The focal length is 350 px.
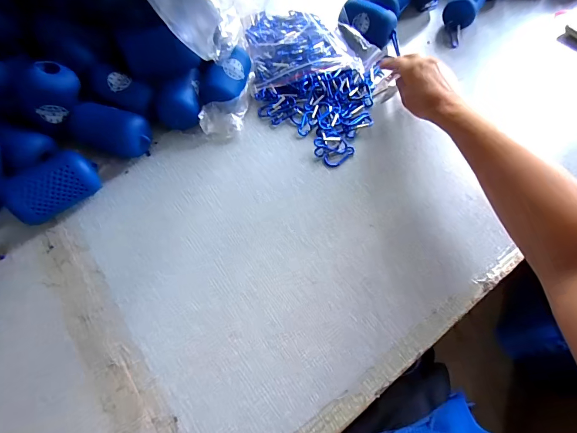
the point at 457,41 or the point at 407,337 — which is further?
the point at 457,41

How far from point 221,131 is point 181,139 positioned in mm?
55

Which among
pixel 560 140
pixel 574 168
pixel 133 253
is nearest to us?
pixel 133 253

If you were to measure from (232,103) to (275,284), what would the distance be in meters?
0.242

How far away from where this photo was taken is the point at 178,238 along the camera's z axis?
390mm

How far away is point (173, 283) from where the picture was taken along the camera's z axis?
0.365 metres

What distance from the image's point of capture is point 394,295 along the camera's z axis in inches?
14.28

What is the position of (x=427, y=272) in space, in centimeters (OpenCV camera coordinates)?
(15.1, 6.1, 37.4)

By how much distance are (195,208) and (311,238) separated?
14.0 centimetres

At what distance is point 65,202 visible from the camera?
382mm

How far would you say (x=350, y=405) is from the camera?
0.316 meters

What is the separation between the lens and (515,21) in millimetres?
607

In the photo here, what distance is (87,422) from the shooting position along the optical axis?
309 mm

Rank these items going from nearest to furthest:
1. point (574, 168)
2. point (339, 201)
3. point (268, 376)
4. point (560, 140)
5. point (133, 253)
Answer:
point (268, 376) < point (133, 253) < point (339, 201) < point (574, 168) < point (560, 140)

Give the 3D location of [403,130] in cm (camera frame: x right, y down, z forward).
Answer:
(16.1, -12.0, 47.7)

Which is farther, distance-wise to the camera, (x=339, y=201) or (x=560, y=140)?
(x=560, y=140)

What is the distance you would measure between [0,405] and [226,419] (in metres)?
0.200

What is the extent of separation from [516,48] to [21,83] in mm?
742

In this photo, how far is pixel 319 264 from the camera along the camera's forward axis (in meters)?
0.376

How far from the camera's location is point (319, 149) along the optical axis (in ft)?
1.463

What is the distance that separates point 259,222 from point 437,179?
0.760 ft

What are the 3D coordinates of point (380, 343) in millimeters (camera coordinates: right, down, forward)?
(90, 123, 341)

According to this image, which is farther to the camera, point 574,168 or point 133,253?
point 574,168
